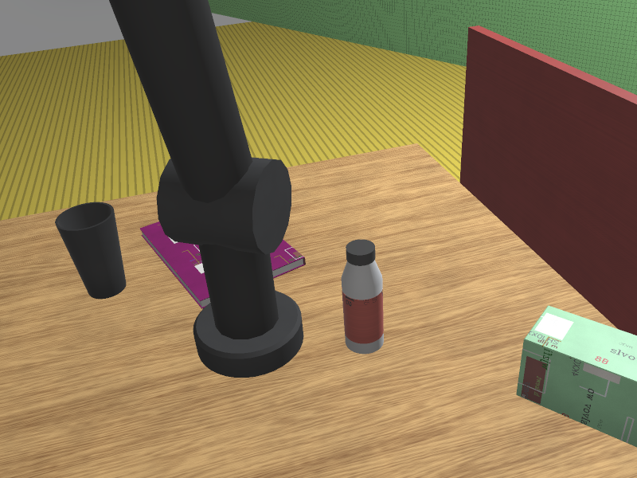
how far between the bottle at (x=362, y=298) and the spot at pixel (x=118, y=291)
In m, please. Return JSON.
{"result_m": 0.351}
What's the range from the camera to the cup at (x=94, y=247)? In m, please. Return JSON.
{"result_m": 0.756}
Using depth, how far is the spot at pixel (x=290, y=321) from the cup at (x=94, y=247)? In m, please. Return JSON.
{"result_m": 0.265}
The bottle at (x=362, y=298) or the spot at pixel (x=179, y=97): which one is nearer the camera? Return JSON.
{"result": "spot at pixel (x=179, y=97)"}
